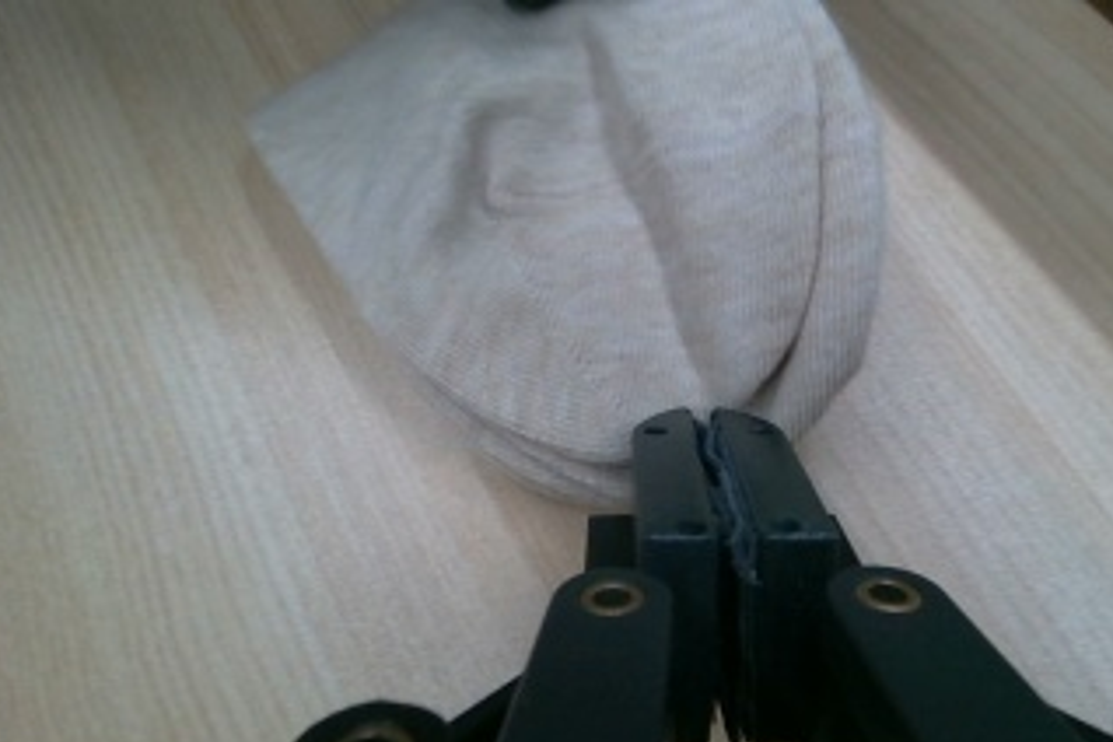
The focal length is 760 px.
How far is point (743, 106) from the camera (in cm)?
10.1
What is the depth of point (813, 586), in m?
0.067
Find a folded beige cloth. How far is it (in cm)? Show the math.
Location: (596, 225)
Edge pixels: (401, 350), (854, 64)
Span in the image = sqrt((854 - 401)**2 + (350 - 64)**2) = 536 px
Physical span ~ 7.1 cm
Distance from the camera = focal length * physical span / span in the image = 760 * 7.1 / 536 = 10.1 cm
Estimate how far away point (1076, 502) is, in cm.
11.1
